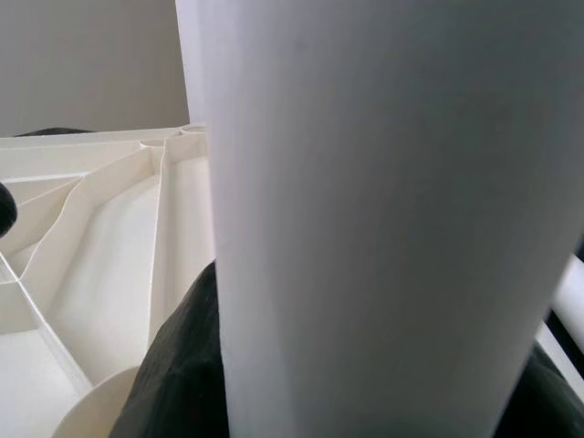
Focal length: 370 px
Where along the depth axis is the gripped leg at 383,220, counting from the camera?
approximately 4.9 cm

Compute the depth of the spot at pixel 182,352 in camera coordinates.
approximately 6.0 cm

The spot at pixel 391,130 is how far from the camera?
approximately 4.6 cm

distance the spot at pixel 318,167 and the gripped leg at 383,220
approximately 1.1 cm

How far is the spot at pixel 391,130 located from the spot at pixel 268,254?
approximately 2.5 cm

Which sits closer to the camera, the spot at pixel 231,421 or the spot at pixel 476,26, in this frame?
the spot at pixel 476,26

